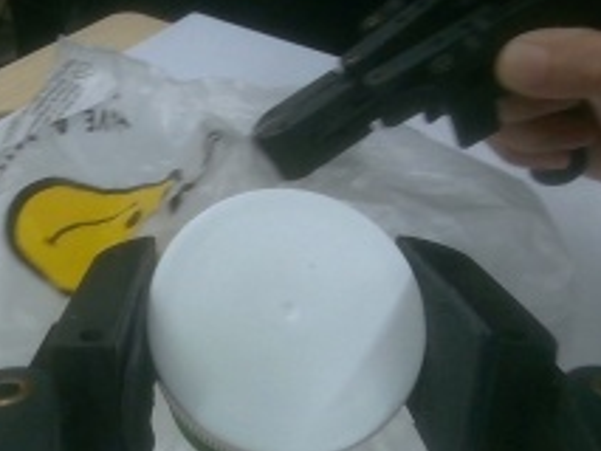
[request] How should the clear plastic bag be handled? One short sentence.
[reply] Pinch it gently by a loose edge so it doesn't tear.
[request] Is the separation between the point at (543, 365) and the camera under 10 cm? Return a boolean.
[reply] true
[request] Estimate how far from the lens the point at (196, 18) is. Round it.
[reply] about 63 cm
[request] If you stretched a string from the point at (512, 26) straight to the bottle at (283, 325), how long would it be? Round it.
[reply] about 17 cm
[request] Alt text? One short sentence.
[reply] A round white lid sits between black gripper jaws, with a clear plastic bag with a yellow print and a hand holding a black tool behind it.
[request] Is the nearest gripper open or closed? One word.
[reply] Open
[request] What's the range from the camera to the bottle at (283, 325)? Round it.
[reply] about 8 cm
